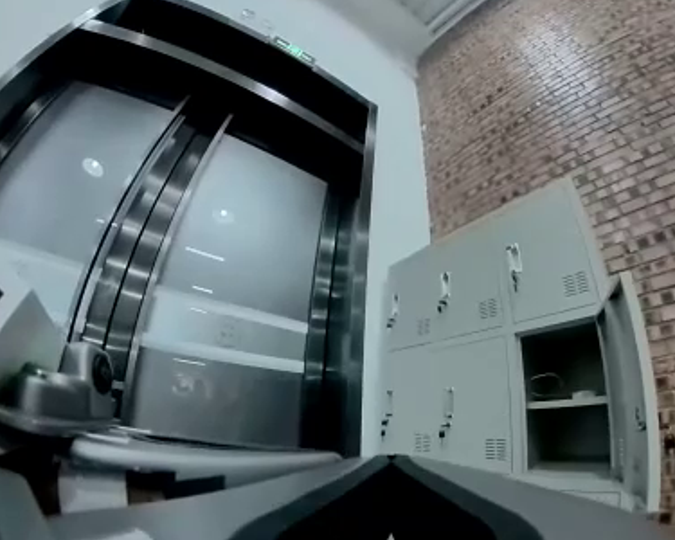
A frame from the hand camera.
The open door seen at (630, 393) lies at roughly 27.0 cm from the camera.
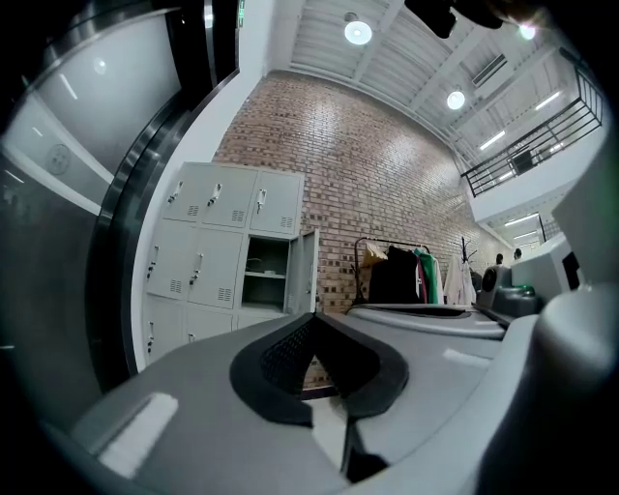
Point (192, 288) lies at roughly 64.1 cm from the camera.
